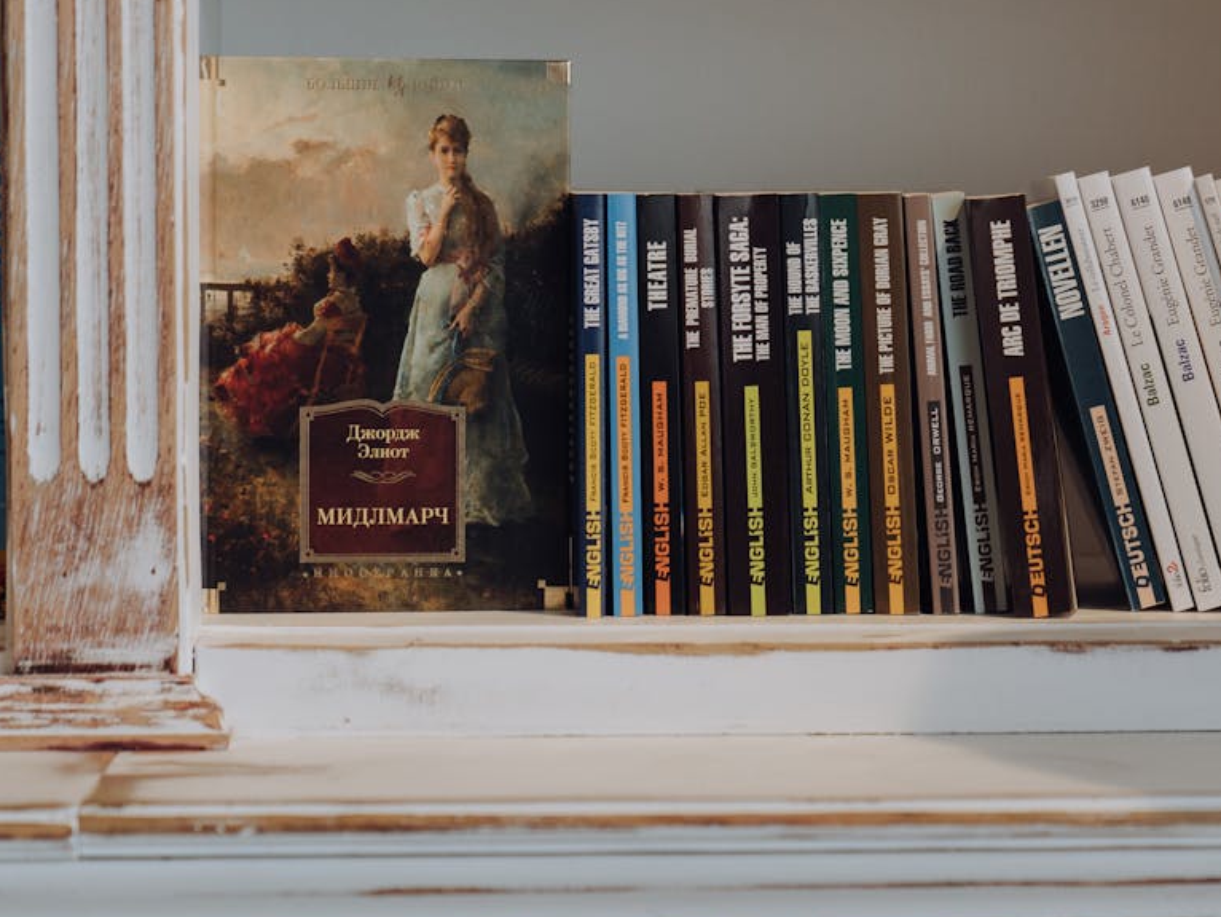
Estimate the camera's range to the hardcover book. 1070 mm from the camera.
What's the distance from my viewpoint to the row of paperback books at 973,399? The depth is 1085 mm.
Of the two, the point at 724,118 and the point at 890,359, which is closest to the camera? Going with the point at 890,359.
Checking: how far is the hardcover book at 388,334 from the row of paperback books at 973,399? That's roughly 228 mm.
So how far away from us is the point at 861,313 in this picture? I'd say 1079 mm.
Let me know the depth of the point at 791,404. Maybe 1075 mm.
